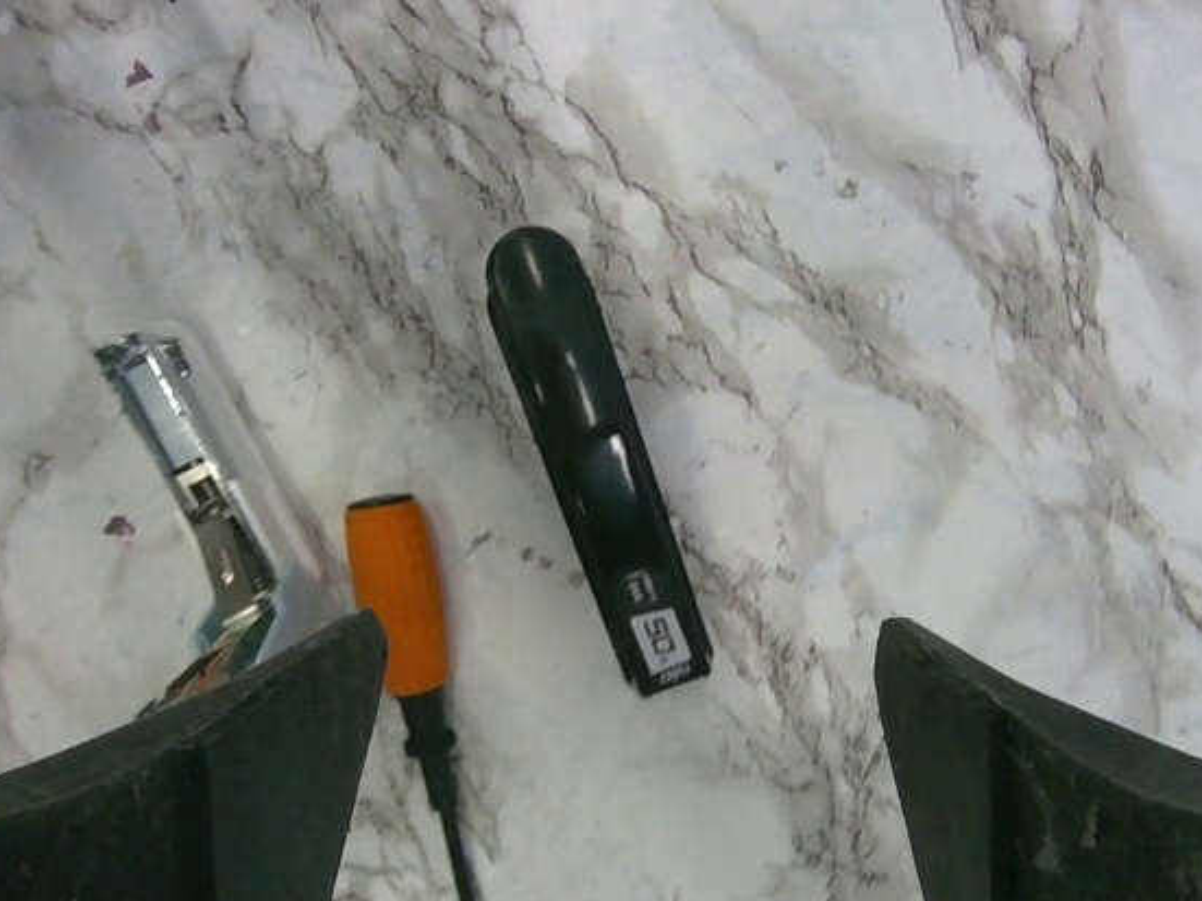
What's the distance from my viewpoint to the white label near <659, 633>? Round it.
26 centimetres
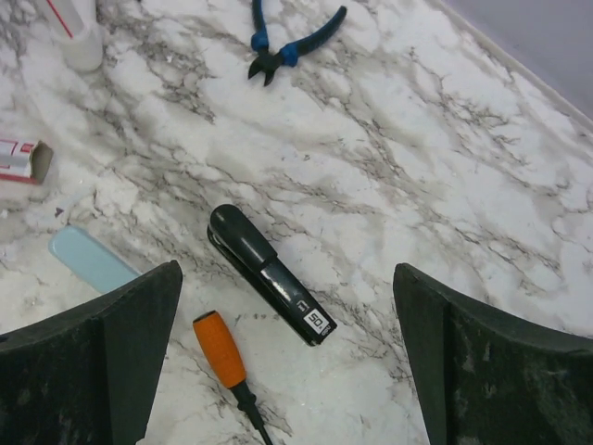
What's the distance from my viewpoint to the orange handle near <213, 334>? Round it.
30 centimetres
